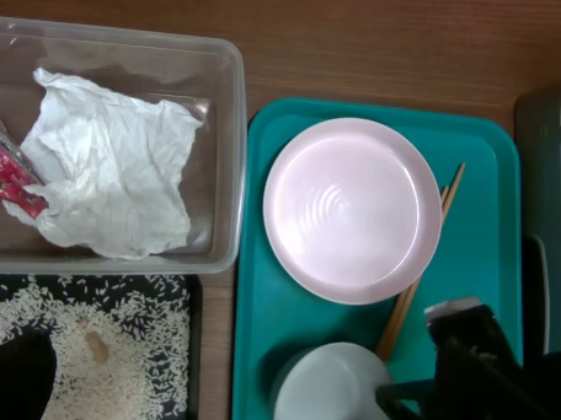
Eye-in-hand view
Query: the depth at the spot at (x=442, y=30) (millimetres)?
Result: It's about 483 mm away.
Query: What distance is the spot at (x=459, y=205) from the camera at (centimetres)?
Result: Roughly 45.9 cm from the viewpoint.
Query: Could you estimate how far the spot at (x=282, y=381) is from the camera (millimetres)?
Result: 372 mm or so.
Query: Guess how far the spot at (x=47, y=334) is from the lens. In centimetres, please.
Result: Close to 34.7 cm.
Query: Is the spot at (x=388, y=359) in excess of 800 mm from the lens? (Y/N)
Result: N
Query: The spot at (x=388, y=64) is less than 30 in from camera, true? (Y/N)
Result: Y
